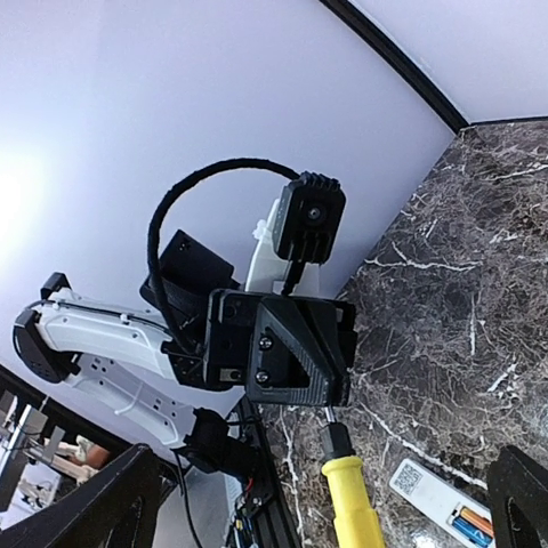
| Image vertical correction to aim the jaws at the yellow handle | down |
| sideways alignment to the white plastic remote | 10.9 cm to the right |
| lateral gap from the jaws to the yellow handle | 1.3 cm to the right |
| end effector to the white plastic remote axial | 11.5 cm |
